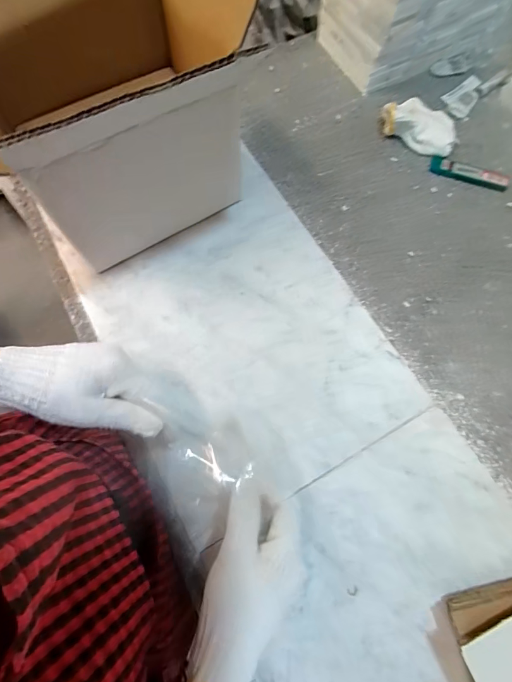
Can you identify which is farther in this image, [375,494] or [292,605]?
[375,494]

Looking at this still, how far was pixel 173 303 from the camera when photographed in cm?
44.9

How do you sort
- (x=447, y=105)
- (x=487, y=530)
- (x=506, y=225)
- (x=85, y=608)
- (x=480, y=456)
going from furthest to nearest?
1. (x=447, y=105)
2. (x=506, y=225)
3. (x=480, y=456)
4. (x=487, y=530)
5. (x=85, y=608)

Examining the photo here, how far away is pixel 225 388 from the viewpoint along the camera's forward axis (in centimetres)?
41.7

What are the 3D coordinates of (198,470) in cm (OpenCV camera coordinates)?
(-6.2, 13.8, 38.4)

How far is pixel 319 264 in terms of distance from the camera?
475mm

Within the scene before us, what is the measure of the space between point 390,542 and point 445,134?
563mm

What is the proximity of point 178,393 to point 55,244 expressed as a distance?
0.877ft

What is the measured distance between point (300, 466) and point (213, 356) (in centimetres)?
15.8

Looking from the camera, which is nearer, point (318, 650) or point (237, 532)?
point (237, 532)

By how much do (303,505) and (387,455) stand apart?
4.22 inches

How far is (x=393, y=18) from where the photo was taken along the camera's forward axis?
493 millimetres

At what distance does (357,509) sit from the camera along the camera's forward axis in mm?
373

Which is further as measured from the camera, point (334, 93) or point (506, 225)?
point (334, 93)

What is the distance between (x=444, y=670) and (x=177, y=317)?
0.440 metres

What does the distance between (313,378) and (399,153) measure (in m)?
0.389

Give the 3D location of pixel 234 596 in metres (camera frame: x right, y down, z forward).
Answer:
(-0.015, 0.185, 0.261)

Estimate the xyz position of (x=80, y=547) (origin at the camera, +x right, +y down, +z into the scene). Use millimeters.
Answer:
(-114, 134, 234)

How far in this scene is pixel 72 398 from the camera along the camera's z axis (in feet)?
0.927

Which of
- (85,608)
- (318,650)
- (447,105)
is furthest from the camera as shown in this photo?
(447,105)

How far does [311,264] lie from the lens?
0.473 metres

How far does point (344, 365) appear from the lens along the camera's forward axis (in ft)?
1.403

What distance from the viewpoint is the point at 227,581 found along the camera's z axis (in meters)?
0.267
